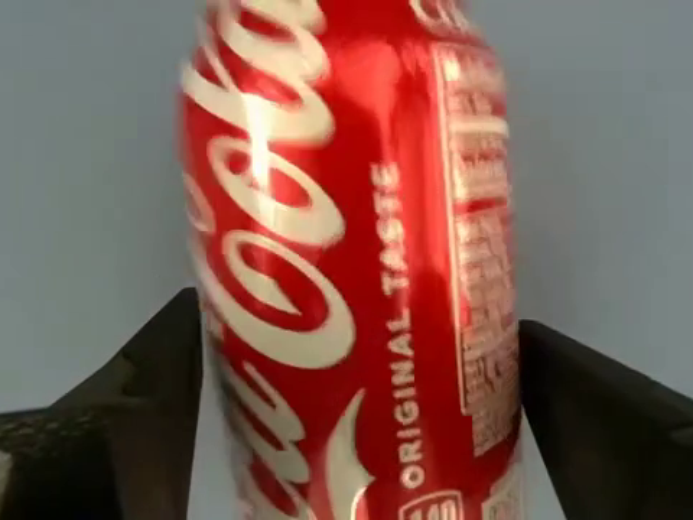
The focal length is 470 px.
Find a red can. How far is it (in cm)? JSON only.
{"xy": [347, 129], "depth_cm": 6.4}
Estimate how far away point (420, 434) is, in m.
0.069
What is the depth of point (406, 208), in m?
0.067
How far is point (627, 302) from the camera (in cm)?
13.1
